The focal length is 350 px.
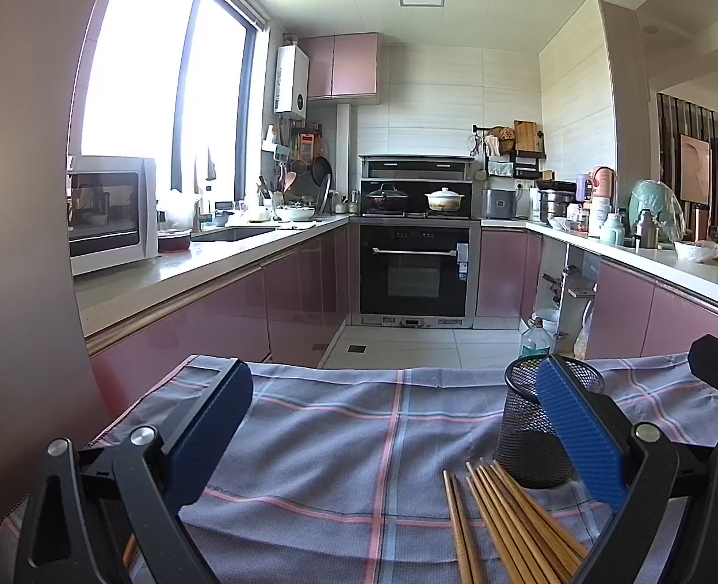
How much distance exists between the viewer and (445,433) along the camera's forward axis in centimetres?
34.2

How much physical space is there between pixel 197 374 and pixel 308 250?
1199 mm

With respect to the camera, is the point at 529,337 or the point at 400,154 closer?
the point at 529,337

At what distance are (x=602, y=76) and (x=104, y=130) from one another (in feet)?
8.088

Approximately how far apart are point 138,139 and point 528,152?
2743 millimetres

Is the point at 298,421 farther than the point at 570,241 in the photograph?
No

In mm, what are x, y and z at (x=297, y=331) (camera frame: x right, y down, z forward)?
(-266, 171, 1507)

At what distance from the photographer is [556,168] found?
90.29 inches

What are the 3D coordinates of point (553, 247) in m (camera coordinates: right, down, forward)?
(1.137, -0.243, 1.852)

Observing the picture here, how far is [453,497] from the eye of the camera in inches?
10.02

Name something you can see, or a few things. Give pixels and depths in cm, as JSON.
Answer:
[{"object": "cloth", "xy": [334, 463], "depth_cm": 30.1}, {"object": "chopsticks", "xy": [512, 533], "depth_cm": 20.6}, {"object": "cup", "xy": [535, 435], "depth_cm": 24.6}]

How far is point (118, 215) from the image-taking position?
658 millimetres

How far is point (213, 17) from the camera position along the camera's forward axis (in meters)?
1.513

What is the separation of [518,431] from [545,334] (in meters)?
1.679

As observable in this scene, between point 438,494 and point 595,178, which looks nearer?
point 438,494

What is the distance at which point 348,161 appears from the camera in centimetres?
278.4

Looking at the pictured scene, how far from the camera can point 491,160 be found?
258.4 centimetres

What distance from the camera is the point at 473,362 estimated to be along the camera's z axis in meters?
2.007
